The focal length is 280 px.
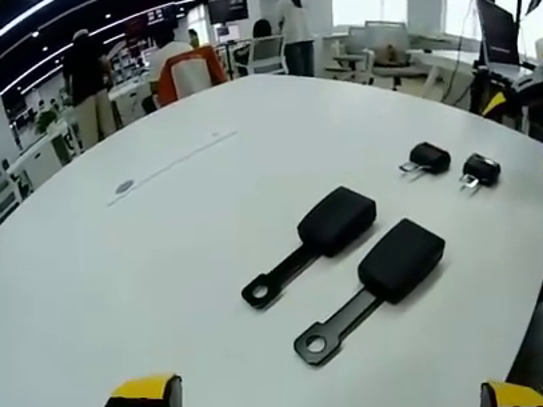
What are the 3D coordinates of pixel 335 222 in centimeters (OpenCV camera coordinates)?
(6.0, 1.7, 26.2)

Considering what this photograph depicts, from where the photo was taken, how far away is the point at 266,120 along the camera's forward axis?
23.04 inches

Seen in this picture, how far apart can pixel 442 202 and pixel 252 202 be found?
23.4 centimetres

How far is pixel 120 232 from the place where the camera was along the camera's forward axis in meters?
0.361

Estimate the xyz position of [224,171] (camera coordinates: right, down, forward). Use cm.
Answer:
(-7.3, -5.0, 43.4)

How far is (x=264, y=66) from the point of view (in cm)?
273.1

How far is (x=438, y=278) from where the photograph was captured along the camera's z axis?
0.215 m

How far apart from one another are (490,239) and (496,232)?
0.062ft

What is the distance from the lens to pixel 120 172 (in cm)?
53.4

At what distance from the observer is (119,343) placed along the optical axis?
8.61 inches

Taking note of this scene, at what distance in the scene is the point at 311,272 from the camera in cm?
25.0

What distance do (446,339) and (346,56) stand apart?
362.7 centimetres

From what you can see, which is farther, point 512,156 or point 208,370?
point 512,156

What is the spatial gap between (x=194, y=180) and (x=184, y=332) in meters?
0.259

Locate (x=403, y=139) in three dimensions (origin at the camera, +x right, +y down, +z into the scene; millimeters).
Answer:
(220, -117, 440)

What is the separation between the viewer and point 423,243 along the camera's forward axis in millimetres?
216

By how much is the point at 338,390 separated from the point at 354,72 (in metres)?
3.401

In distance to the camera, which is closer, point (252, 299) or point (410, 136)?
point (252, 299)

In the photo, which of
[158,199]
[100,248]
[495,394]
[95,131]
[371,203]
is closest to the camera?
[495,394]

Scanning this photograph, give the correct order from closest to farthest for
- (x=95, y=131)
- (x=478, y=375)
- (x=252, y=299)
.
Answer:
1. (x=478, y=375)
2. (x=252, y=299)
3. (x=95, y=131)

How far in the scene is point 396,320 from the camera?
0.632 feet

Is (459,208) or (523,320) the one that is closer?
(523,320)

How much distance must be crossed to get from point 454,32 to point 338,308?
14.234 ft
